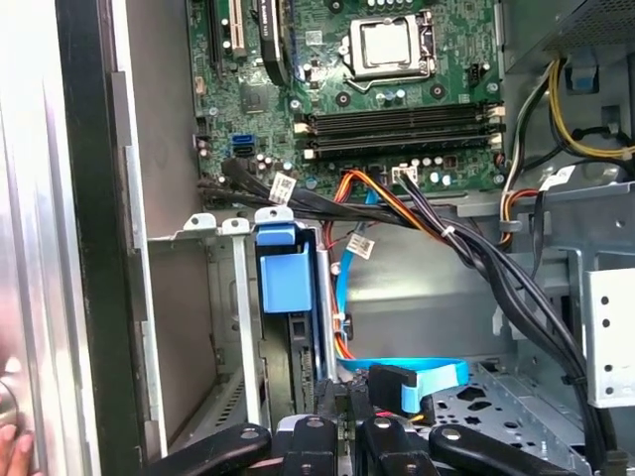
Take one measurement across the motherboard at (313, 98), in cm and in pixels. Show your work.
Real span ≈ 24.6 cm
Endpoints: (193, 98), (500, 98)
Apparent span = 500 - 193 = 307 px
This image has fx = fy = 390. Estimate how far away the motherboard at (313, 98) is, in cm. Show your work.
Distance = focal length · real span / apparent span = 390 · 24.6 / 307 = 31.3 cm
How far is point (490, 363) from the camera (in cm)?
33.1
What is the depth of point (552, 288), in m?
0.317
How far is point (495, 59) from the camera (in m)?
0.311
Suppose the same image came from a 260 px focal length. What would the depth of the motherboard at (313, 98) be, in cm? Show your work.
Distance = focal length · real span / apparent span = 260 · 24.6 / 307 = 20.8 cm
